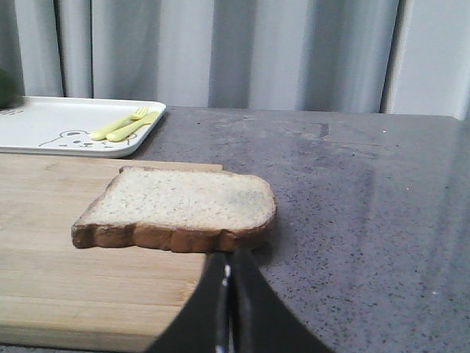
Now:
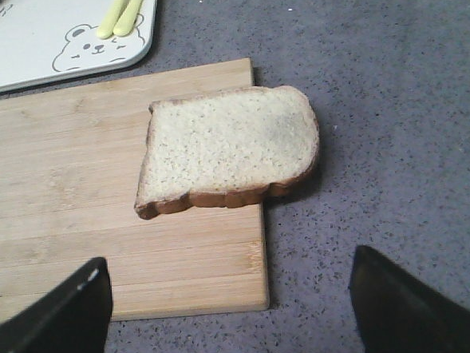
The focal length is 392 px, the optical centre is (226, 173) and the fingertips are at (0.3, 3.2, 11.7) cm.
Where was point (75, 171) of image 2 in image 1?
[21, 205]
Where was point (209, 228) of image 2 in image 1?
[145, 263]
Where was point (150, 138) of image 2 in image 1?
[112, 185]
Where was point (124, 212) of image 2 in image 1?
[56, 240]
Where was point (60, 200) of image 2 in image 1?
out of view
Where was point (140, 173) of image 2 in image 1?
[90, 204]
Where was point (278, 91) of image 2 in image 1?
[244, 177]
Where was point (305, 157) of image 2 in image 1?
[260, 218]
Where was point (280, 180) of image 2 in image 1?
[232, 228]
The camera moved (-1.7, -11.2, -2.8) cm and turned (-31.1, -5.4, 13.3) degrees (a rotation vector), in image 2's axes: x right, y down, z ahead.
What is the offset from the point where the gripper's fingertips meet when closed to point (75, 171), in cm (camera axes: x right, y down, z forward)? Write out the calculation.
Same point in image 1: (21, 205)
Lens distortion: small
Corrected for the turn = (21, 205) rotated by (31.1, 5.4, -13.3) degrees = (41, 31)
Parallax in y = 31 − 171 = -140 px
Pixels from centre = 31 − 173 = -142 px
Depth = (focal length × move down − pixels from centre × move ahead) ÷ parallax = (392 × (-11.2) − (-142) × (-2.8)) ÷ (-140) = (-4390.4 − 397.6) ÷ (-140) = -4788 ÷ (-140) = 34.2 cm
Right of the camera = (x − centre x) × depth ÷ focal length = (75 − 226) × 34.2 ÷ 392 = -13.2 cm
Down from the camera = (y − centre y) × depth ÷ focal length = (171 − 173) × 34.2 ÷ 392 = -0.2 cm
Offset = (right, down, depth) − fingertips = (-13.2, -0.2, 34.2) − (0.3, 3.2, 11.7) = (-13.5, -3.4, 22.5) cm
Would the fingertips close on that exact spot? no
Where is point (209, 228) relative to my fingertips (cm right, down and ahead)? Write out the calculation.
Same point in image 1: (145, 263)
Lens distortion: small
Corrected for the turn = (145, 263) rotated by (31.1, 5.4, -13.3) degrees = (180, 59)
Parallax in y = 59 − 228 = -169 px
Pixels from centre = 59 − 173 = -114 px
Depth = (focal length × move down − pixels from centre × move ahead) ÷ parallax = (392 × (-11.2) − (-114) × (-2.8)) ÷ (-169) = (-4390.4 − 319.2) ÷ (-169) = -4709.6 ÷ (-169) = 27.9 cm
Right of the camera = (x − centre x) × depth ÷ focal length = (209 − 226) × 27.9 ÷ 392 = -1.2 cm
Down from the camera = (y − centre y) × depth ÷ focal length = (228 − 173) × 27.9 ÷ 392 = 3.9 cm
Offset = (right, down, depth) − fingertips = (-1.2, 3.9, 27.9) − (0.3, 3.2, 11.7) = (-1.5, 0.7, 16.2) cm
Would the fingertips close on that exact spot? no
